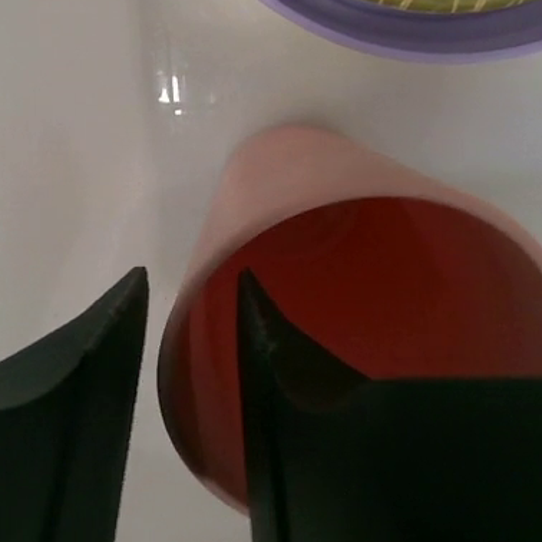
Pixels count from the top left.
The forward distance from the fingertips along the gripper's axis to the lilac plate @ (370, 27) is three inches.
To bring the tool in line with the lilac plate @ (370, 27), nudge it right.
